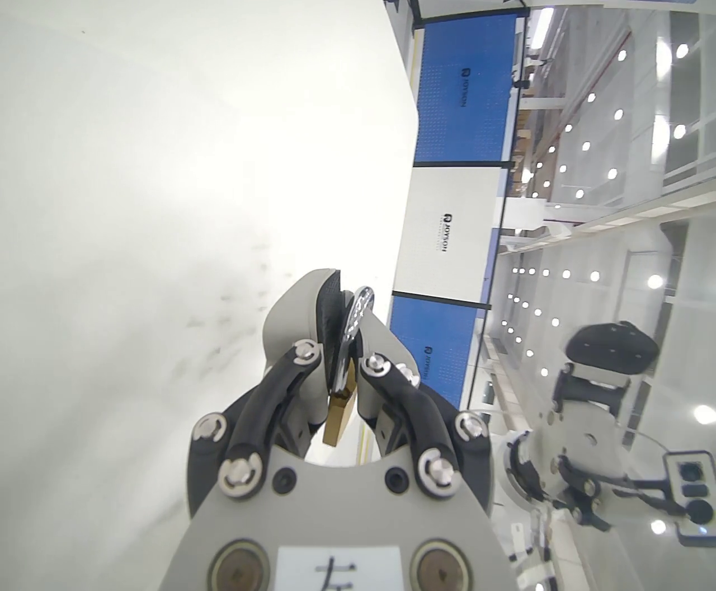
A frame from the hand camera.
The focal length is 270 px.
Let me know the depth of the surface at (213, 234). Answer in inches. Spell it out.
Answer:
Five inches
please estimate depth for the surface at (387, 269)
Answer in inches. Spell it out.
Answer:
Twenty inches
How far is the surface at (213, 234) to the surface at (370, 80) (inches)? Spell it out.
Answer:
Ten inches
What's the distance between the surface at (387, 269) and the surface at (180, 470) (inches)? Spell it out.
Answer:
Seventeen inches
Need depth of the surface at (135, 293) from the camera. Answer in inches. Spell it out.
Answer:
Four inches
